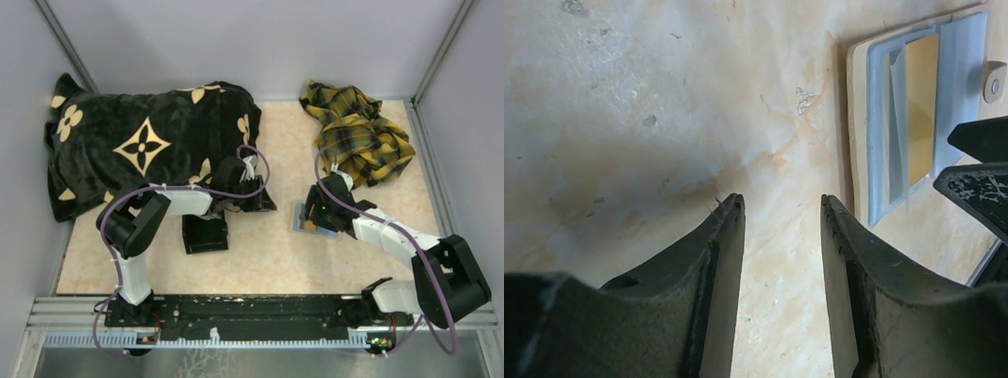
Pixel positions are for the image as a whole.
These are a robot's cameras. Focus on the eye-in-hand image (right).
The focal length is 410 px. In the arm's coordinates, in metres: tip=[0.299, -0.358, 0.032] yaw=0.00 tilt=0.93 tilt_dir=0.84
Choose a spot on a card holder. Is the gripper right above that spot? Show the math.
Card holder: pixel (875, 115)
Spot straight below the gripper: (749, 192)
Offset right in the picture ≈ 0.074 m
Offset up in the picture ≈ 0.025 m
Picture right, in the arm's axes = (cos(yaw), sin(yaw)) = (cos(0.00), sin(0.00)) = (1.000, 0.000)
Picture up, in the arm's axes = (-sin(yaw), cos(yaw)) = (0.000, 1.000)
Move = offset right × picture right + offset up × picture up = 0.074 × (1.000, 0.000) + 0.025 × (0.000, 1.000) = (0.074, 0.025) m
Target = tip + move = (0.299, -0.358) + (0.074, 0.025) = (0.373, -0.333) m
Length of the move = √(0.074² + 0.025²) = 0.078 m
Lined up (within 0.02 m)? 0.078 ≥ 0.02, so no
